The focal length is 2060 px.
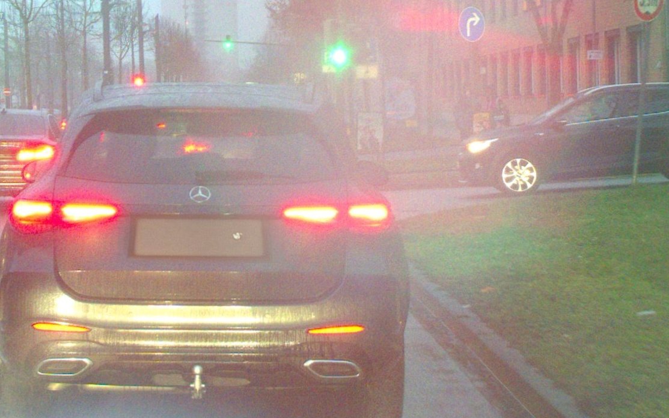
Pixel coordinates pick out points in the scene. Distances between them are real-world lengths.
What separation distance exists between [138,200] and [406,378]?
1304 mm

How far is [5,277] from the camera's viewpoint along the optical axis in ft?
27.2

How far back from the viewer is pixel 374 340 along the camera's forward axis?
27.4 ft

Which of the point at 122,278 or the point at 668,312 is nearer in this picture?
the point at 122,278

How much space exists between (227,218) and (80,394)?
0.92 metres

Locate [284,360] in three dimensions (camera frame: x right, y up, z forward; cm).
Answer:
(-20, -61, 834)

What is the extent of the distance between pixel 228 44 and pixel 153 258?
92 cm

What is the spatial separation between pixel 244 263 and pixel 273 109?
25.3 inches

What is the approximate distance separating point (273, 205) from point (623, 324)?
483cm

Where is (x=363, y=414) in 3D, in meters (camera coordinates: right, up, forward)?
(0.12, -0.83, 8.40)

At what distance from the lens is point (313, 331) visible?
328 inches

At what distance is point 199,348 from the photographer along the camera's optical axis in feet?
27.4

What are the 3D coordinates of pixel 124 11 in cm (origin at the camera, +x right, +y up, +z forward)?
(-85, 80, 833)

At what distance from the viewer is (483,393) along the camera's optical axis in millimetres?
8353

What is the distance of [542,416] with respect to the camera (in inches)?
330

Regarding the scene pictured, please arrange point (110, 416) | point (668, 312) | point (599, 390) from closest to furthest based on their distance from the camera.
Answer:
point (110, 416) → point (599, 390) → point (668, 312)

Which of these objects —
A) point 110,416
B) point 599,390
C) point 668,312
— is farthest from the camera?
point 668,312

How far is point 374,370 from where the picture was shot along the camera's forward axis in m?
8.36

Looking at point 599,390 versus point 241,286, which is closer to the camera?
point 241,286

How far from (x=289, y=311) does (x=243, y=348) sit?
0.24 metres

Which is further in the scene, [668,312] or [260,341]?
[668,312]

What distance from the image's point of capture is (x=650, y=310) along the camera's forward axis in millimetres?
13320

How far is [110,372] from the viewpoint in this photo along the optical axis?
8.33m
